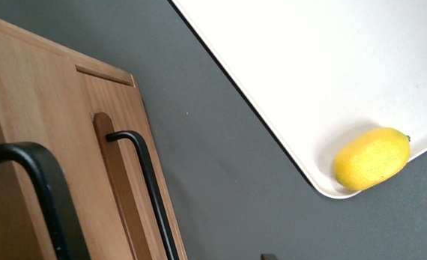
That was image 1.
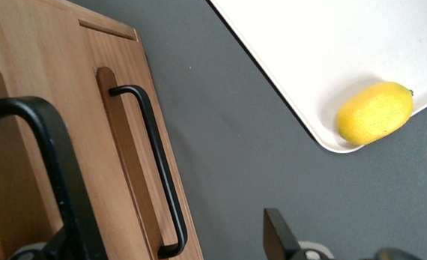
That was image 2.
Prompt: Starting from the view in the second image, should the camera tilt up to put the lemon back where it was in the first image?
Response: Yes.

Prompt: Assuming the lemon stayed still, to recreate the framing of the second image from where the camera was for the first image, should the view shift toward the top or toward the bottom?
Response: Toward the bottom.

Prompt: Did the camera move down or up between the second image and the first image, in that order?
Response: Up.

